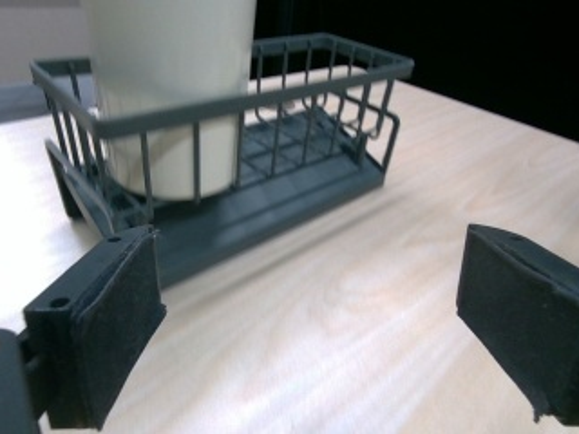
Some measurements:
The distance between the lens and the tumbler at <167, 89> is 17.3 cm.
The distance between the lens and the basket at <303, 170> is 29.9 cm.
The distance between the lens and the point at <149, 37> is 16.0 cm.
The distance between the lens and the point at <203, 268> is 23.2 cm.
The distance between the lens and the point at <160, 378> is 17.6 cm.
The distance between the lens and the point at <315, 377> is 18.7 cm.
